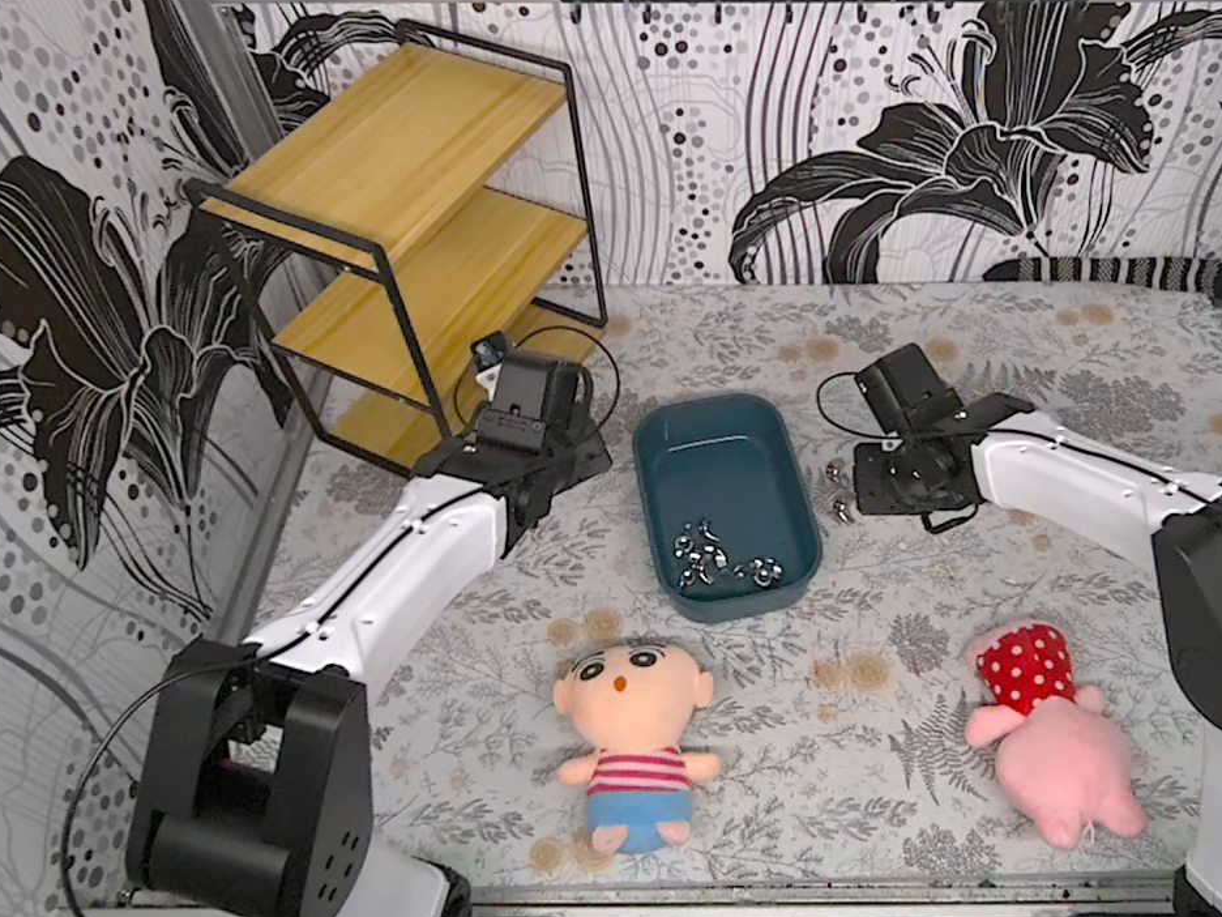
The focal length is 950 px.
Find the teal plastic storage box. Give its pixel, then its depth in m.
(731, 470), 1.047 m
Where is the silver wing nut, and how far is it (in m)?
(832, 469), 1.045 m
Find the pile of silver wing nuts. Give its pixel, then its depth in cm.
(700, 559), 97.9 cm
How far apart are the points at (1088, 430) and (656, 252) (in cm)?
57.2
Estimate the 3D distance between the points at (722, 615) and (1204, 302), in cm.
74.8
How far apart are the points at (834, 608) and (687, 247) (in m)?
0.512
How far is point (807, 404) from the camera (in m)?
1.131
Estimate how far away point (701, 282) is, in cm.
127.0
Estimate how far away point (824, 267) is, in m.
1.254
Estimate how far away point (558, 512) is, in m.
1.026
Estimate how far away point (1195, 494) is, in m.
0.551
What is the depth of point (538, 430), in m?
0.684
